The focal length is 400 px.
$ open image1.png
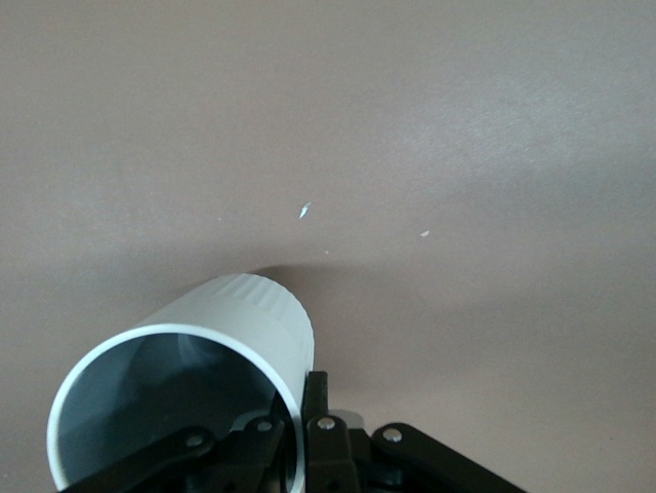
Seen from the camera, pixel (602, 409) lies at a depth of 24.2 cm.
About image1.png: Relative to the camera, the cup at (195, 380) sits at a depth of 19.0 cm.
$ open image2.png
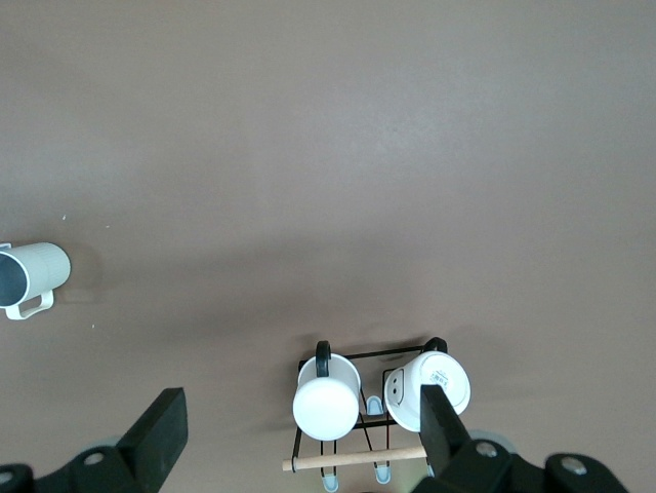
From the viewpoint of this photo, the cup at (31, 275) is 55.7 cm away.
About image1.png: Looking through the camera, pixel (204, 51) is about 21.8 cm away.
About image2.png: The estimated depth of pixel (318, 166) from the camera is 60.9 cm.
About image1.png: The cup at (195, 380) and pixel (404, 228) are 13.7 cm apart.
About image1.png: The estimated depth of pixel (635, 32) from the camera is 21.4 cm.
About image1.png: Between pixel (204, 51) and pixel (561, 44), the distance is 19.6 cm.
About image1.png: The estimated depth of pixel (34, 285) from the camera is 23.6 cm.
